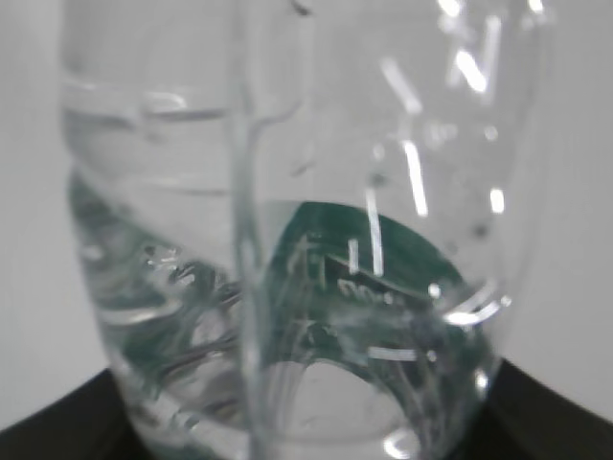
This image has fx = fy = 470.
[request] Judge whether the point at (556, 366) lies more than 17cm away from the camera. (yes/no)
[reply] Yes.
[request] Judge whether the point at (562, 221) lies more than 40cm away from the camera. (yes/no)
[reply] No.
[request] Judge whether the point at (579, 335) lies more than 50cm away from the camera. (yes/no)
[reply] No.
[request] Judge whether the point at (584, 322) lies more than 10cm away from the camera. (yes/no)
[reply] Yes.
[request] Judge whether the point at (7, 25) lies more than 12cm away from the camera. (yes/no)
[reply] Yes.
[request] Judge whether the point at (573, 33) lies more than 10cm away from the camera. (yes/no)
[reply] Yes.
